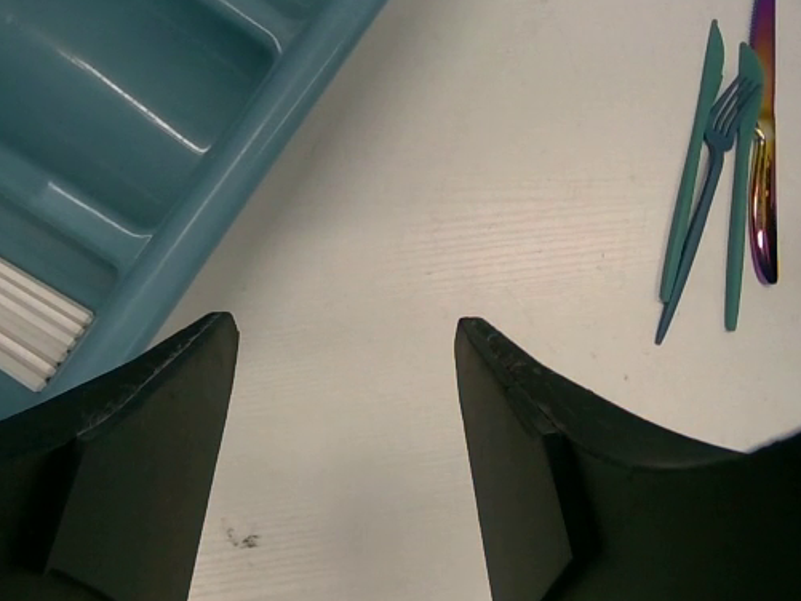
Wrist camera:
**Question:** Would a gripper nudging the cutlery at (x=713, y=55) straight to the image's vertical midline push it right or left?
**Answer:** Left.

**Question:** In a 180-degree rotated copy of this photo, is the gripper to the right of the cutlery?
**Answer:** Yes.

